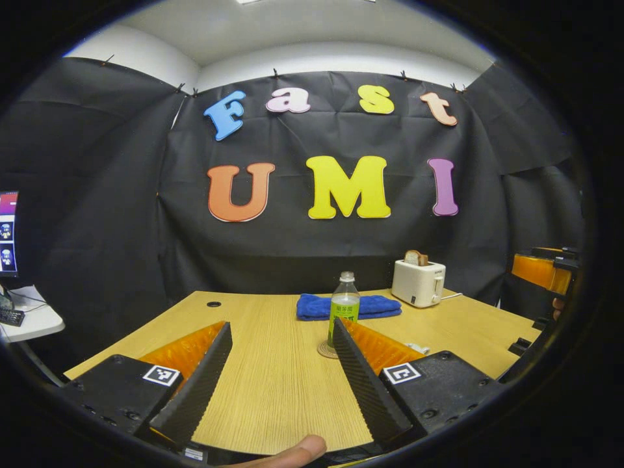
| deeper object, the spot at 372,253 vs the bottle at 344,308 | The spot at 372,253. |
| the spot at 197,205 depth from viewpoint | 77.1 cm. |
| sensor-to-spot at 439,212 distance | 80.7 cm. |
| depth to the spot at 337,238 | 80.3 cm. |
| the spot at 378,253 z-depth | 81.1 cm. |
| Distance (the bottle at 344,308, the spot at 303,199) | 54.1 cm. |
